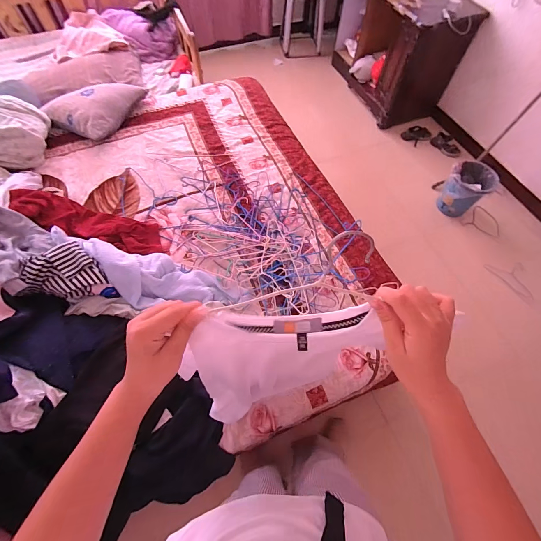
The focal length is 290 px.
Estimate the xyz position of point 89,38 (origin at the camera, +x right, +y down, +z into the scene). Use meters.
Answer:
(-1.151, -1.472, 1.861)

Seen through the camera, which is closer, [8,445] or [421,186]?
[8,445]

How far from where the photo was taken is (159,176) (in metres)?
1.36

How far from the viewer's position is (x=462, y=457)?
0.31 m

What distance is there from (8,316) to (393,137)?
8.225 ft

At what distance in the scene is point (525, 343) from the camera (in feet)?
5.49

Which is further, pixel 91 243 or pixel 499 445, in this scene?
pixel 499 445

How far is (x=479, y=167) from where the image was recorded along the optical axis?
1812 mm

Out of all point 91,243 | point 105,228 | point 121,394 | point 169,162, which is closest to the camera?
point 121,394

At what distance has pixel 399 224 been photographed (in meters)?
2.04

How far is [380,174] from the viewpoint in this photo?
6.885ft

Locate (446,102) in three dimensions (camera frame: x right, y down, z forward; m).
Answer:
(1.344, -1.281, 2.238)

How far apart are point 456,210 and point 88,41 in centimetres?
255.0

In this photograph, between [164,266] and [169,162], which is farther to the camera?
[169,162]

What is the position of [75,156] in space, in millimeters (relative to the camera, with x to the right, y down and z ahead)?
(-933, -549, 1407)

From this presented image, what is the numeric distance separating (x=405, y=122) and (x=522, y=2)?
2.673 feet

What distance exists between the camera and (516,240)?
1.85 metres

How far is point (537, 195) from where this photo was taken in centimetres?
190.9

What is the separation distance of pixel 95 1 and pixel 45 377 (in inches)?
98.42

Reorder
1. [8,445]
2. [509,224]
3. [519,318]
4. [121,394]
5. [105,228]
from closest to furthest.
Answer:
[121,394] → [8,445] → [105,228] → [519,318] → [509,224]

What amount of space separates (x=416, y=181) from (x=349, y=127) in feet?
2.15

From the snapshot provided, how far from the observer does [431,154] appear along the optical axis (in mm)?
2189

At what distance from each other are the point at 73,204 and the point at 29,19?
1.73 metres
